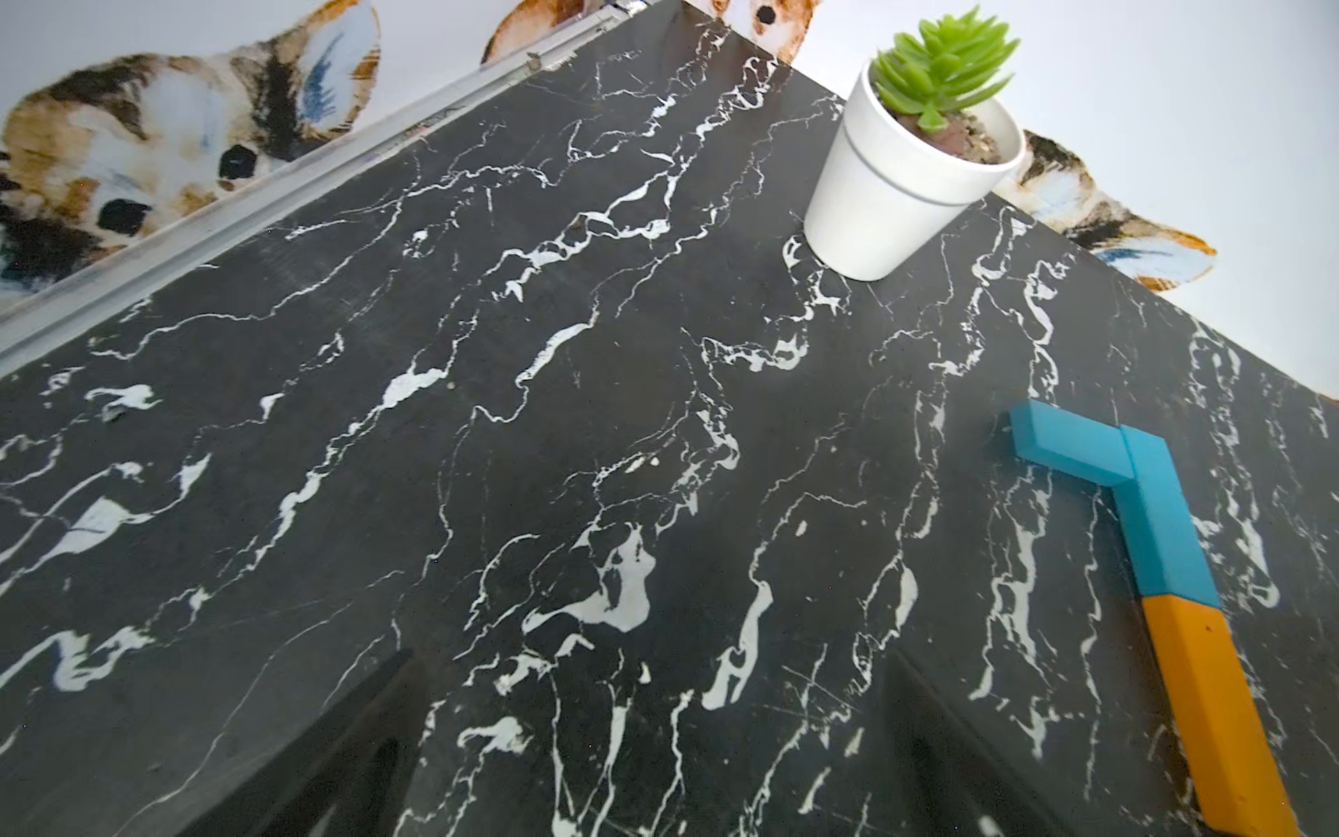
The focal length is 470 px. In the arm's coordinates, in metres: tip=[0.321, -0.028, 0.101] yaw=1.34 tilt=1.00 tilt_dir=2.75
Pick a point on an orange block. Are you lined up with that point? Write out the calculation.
Orange block: at (1192, 655)
Spot straight below the gripper: (595, 678)
Error right in the picture ≈ 0.266 m
Error up in the picture ≈ 0.009 m
Picture right, in the arm's axes = (cos(yaw), sin(yaw)) = (cos(1.34), sin(1.34)) = (0.229, 0.973)
Picture up, in the arm's axes = (-sin(yaw), cos(yaw)) = (-0.973, 0.229)
Move = error right × picture right + error up × picture up = 0.266 × (0.229, 0.973) + 0.009 × (-0.973, 0.229) = (0.052, 0.261) m
New position = tip + move = (0.321, -0.028) + (0.052, 0.261) = (0.373, 0.233) m
Distance to move = √(0.052² + 0.261²) = 0.266 m
Lined up (within 0.02 m)? 0.266 ≥ 0.02, so no
